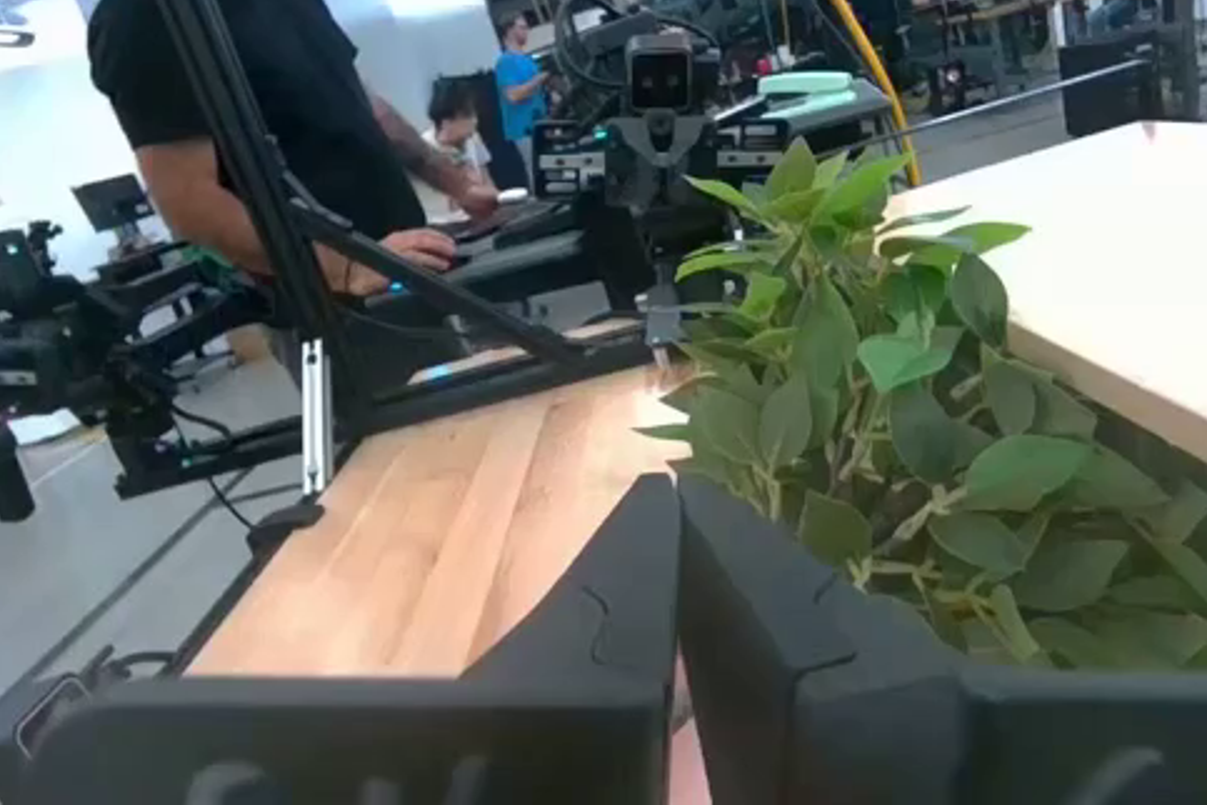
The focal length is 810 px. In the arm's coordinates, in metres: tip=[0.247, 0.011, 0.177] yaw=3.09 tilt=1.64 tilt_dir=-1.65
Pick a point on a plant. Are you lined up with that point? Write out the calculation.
Plant: pixel (1008, 513)
Spot straight below the gripper: (765, 764)
Gap right in the image ≈ 0.083 m
Gap up in the image ≈ 0.108 m
Image right, in the arm's axes = (cos(yaw), sin(yaw)) = (cos(3.09), sin(3.09)) = (-0.999, 0.052)
Image up, in the arm's axes = (-sin(yaw), cos(yaw)) = (-0.052, -0.999)
Move = gap right × image right + gap up × image up = 0.083 × (-0.999, 0.052) + 0.108 × (-0.052, -0.999) = (-0.089, -0.104) m
New position = tip + move = (0.247, 0.011) + (-0.089, -0.104) = (0.158, -0.093) m
Length of the move = √((-0.089)² + (-0.104)²) = 0.137 m
Lined up (within 0.02 m)? 0.137 ≥ 0.02, so no
